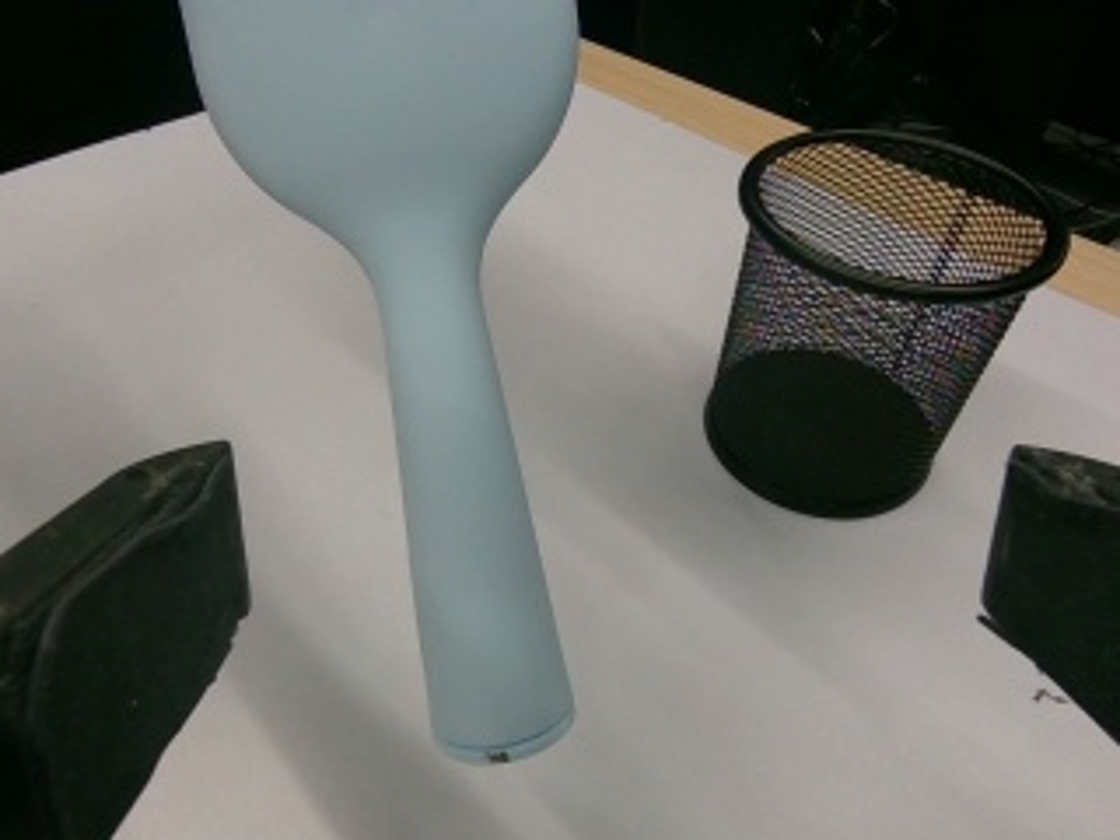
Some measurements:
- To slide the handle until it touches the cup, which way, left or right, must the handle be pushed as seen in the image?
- right
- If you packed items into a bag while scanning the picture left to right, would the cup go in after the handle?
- yes
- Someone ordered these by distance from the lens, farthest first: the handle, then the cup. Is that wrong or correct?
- wrong
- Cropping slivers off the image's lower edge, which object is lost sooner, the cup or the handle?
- the handle
